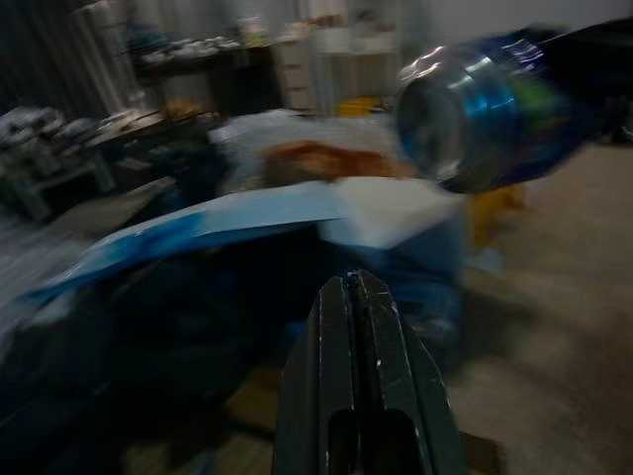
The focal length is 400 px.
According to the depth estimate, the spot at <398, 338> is 75 mm from the camera.
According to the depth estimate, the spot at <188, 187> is 400 mm from the camera.
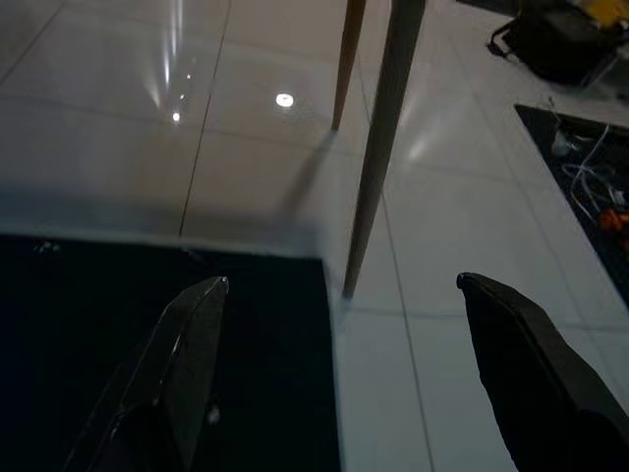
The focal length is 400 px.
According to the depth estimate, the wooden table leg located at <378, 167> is 680 mm from the camera.
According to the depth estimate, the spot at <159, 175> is 1022 mm from the camera.
